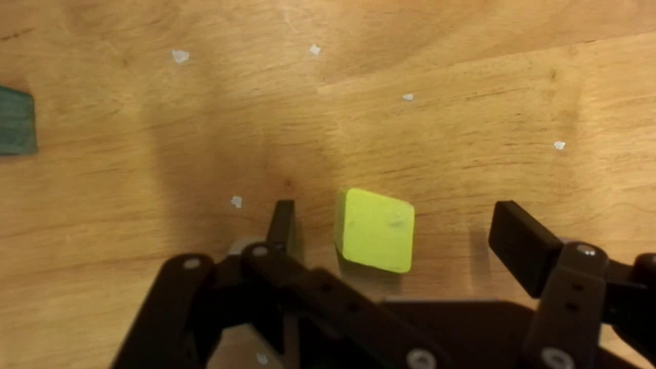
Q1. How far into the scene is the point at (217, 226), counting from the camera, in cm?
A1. About 18.9 cm from the camera.

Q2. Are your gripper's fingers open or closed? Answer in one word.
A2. Open

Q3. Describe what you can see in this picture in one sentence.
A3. A yellow block sits on a wooden surface between the black fingers of a gripper, with part of a dark green object at the left edge and a few small white specks scattered around.

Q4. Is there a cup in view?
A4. No, there is no cup.

